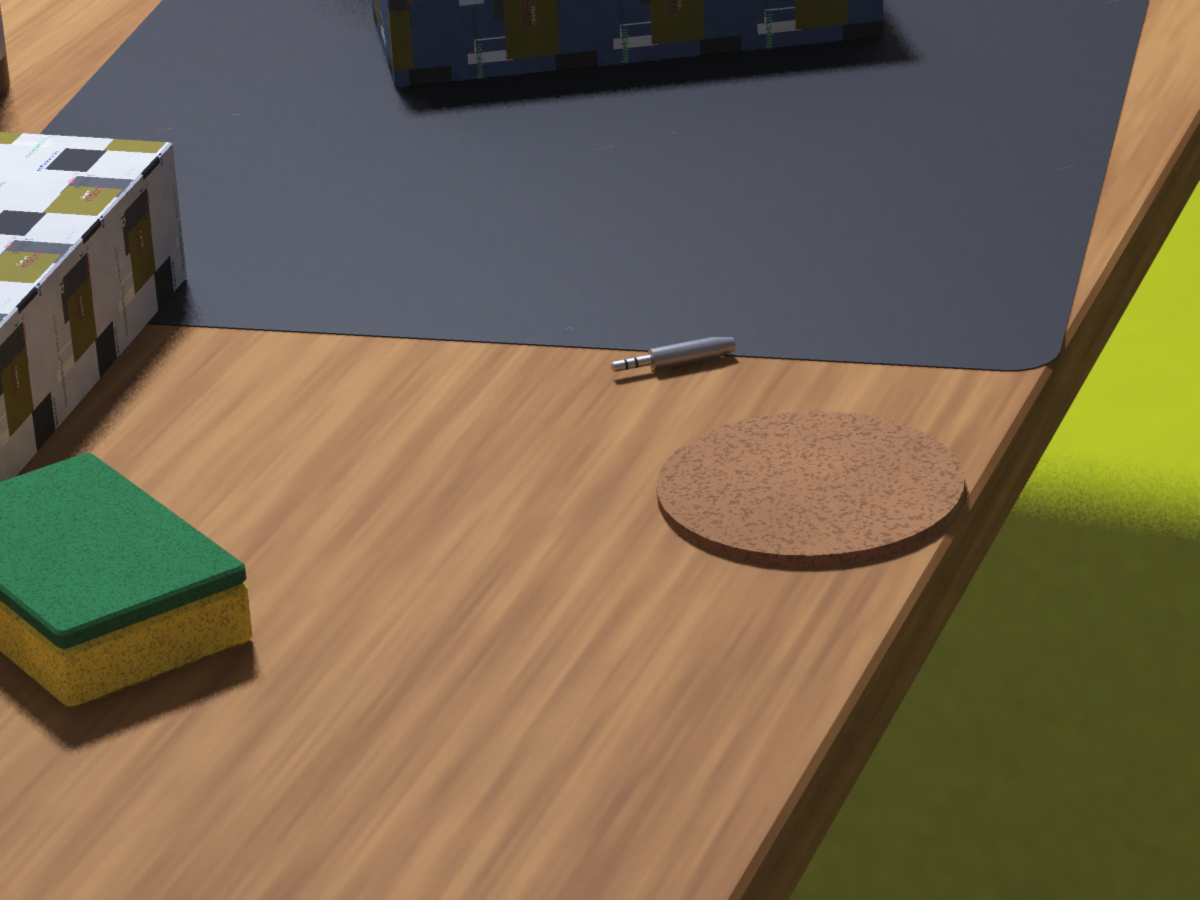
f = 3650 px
Q1. Give me the range from the camera to the plug at column 679, row 354. Report lengths in centimetres.
A1. ~121.7 centimetres

Q2. Depth check: which is nearer the camera, the point at column 1186, row 419 or the sponge at column 108, row 583?
A2. the sponge at column 108, row 583

Q3. How far is the point at column 442, row 536 located from the point at column 835, row 27 (centimetres)?
A3. ~42.8 centimetres

